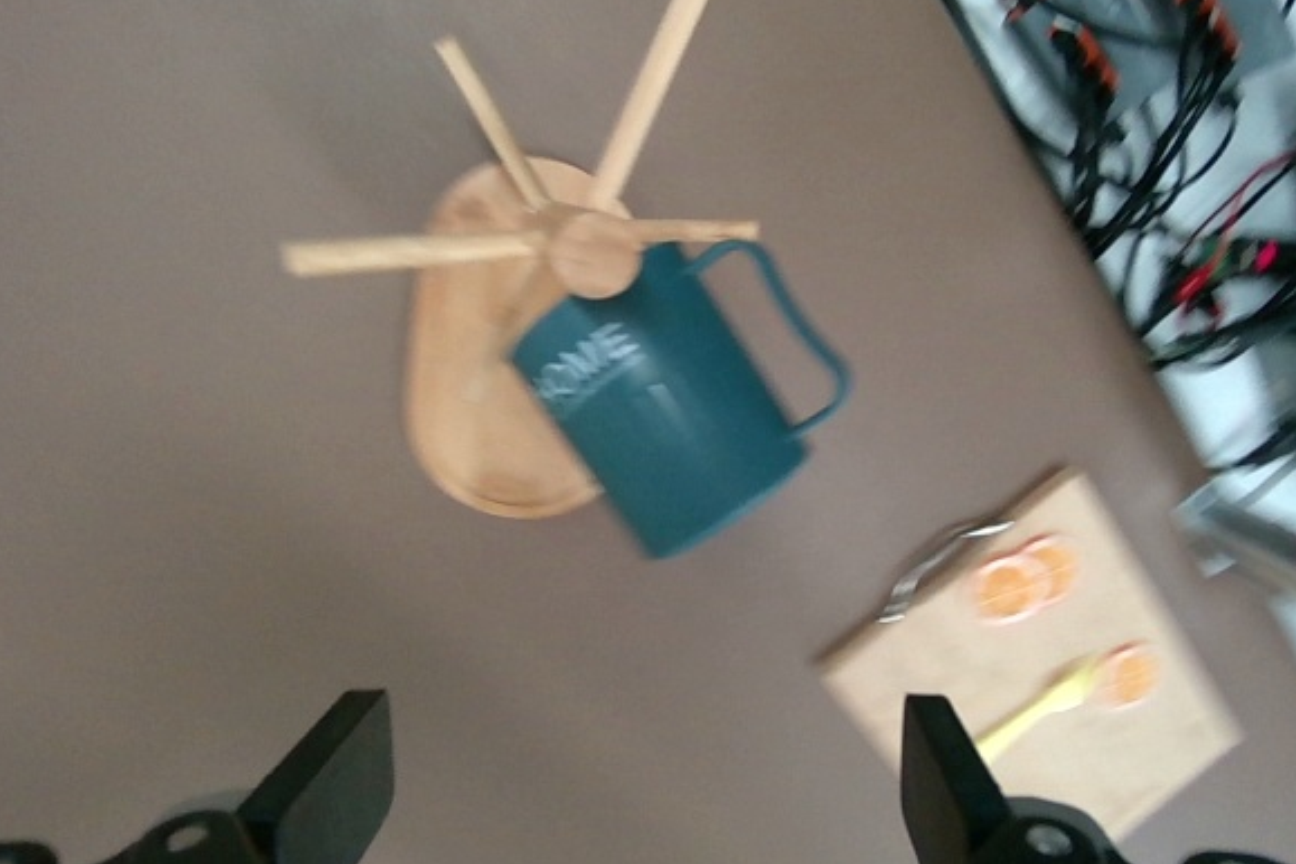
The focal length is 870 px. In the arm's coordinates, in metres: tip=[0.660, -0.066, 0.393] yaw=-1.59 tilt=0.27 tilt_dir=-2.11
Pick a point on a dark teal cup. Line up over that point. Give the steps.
Dark teal cup: at (645, 379)
Going straight down, the gripper lands at: (534, 384)
Error right in the image ≈ 0.027 m
Error up in the image ≈ 0.045 m
Image right, in the arm's axes = (cos(yaw), sin(yaw)) = (cos(-1.59), sin(-1.59)) = (-0.019, -1.000)
Image up, in the arm's axes = (-sin(yaw), cos(yaw)) = (1.000, -0.019)
Move = error right × image right + error up × image up = 0.027 × (-0.019, -1.000) + 0.045 × (1.000, -0.019) = (0.044, -0.028) m
Goal = tip + move = (0.660, -0.066) + (0.044, -0.028) = (0.704, -0.094) m
Distance to move = √(0.044² + (-0.028)²) = 0.052 m
Already lined up (within 0.02 m)? 0.052 ≥ 0.02, so no
